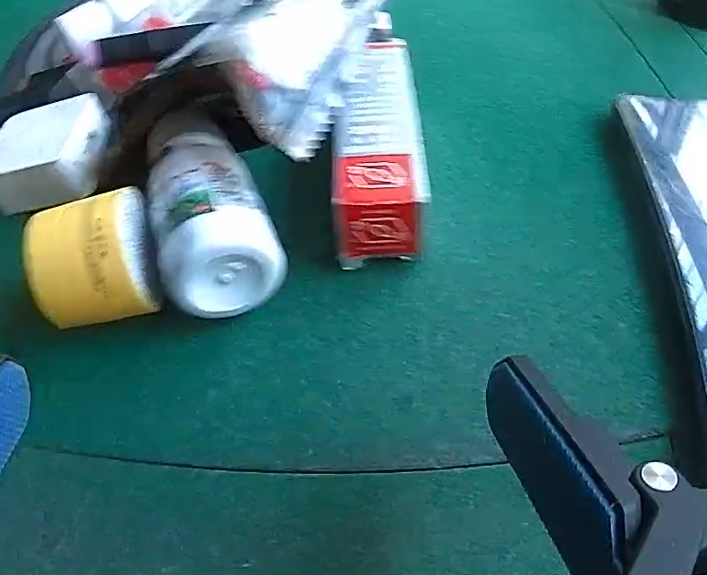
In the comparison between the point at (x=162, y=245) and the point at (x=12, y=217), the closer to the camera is the point at (x=162, y=245).
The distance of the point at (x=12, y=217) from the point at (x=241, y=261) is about 5 inches.
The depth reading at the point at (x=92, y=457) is 6 inches.
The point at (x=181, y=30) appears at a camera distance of 8 inches.
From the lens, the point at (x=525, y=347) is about 6 inches away.
